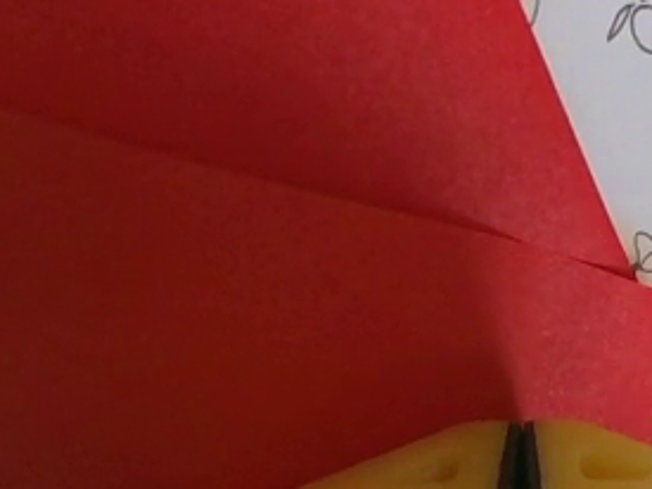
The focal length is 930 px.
From this vantage point, how far off is the surface at (86,41)?

about 7.5 centimeters

depth of the surface at (240,238)

about 8.2 centimeters

Please estimate how far the surface at (219,288) lies from the surface at (475,366).

about 2.7 centimeters

Distance, the surface at (638,262) to the surface at (86,41)?

about 6.1 centimeters

What's the camera's distance to the surface at (245,328)?

about 8.4 centimeters

Camera distance of the surface at (219,288)?

about 8.2 centimeters

How far away does the surface at (638,262) sit from the point where this was shot?

about 10.0 centimeters

is the camera less than 6 centimeters away from the surface at (375,454)
Answer yes or no.

no

